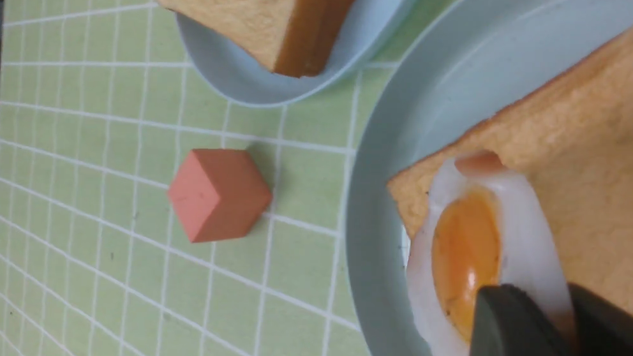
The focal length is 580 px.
Q: The spot at pixel (223, 319) is how far from the spot at pixel (298, 303)? Measure in inches. Return JSON.
A: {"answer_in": 2.6}
Q: how far away is the spot at pixel (223, 319) from the camera in this shot
Measure in inches. Return JSON.
A: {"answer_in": 13.4}
Q: What's the difference between how far the spot at pixel (610, 124) is and how far the spot at pixel (516, 256) is from the camera? Measure in inches. Return JSON.
A: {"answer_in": 2.6}
Q: Please compute the straight-line distance between the spot at pixel (516, 256) and the spot at pixel (208, 344). Measure in inches. Return JSON.
A: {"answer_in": 10.7}
Q: Which of these two is further from the camera: the spot at pixel (208, 344), the spot at pixel (358, 85)? Return JSON.
A: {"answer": "spot at pixel (208, 344)"}
Q: Would the spot at pixel (113, 329) be farther from the viewpoint than the spot at pixel (298, 303)? Return JSON.
A: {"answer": true}
